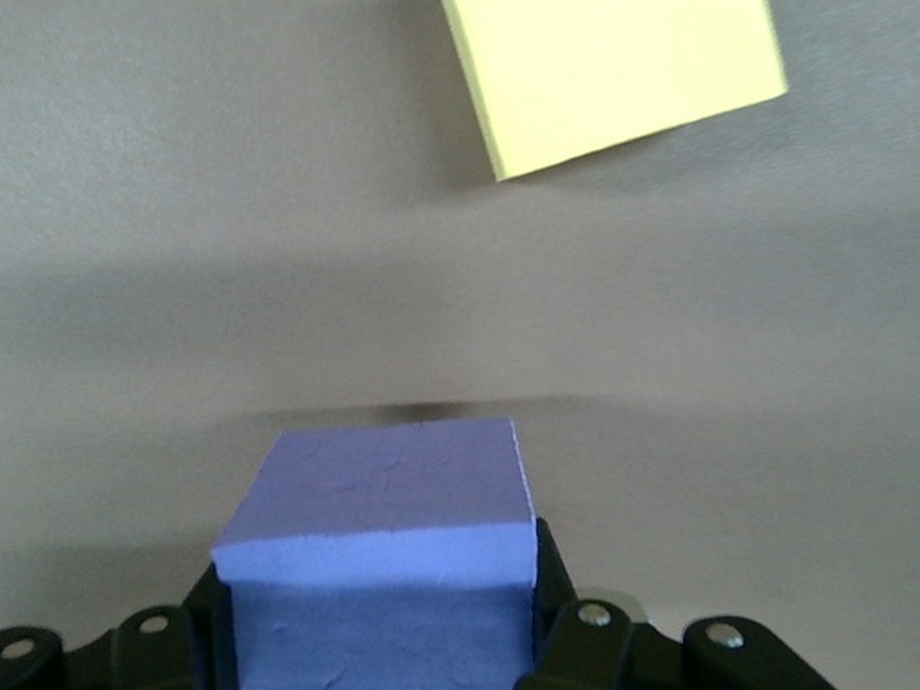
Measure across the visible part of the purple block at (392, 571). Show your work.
Real span: about 5.8 cm
Edges: (217, 571), (535, 571)
Apparent span = 535 - 217 = 318 px
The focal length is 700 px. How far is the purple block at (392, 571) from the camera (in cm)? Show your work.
Distance from the camera = focal length * real span / apparent span = 700 * 5.8 / 318 = 12.8 cm
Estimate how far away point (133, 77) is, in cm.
20.6
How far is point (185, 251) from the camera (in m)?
0.21
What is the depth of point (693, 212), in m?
0.20
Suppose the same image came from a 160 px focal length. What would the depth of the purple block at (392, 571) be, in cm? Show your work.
Distance from the camera = focal length * real span / apparent span = 160 * 5.8 / 318 = 2.9 cm
